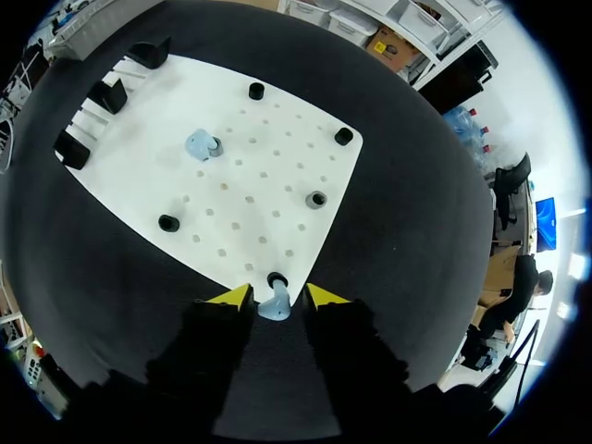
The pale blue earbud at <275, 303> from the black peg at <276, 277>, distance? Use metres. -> Roughly 0.025 m.
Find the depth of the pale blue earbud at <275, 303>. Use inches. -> It's about 3.7 in away.
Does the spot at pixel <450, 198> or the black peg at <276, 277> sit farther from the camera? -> the spot at pixel <450, 198>
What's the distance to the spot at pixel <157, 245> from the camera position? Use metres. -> Close to 0.115 m.
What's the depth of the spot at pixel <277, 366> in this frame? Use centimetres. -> Around 12.7 cm.
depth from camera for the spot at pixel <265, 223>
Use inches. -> 5.2 in from the camera.
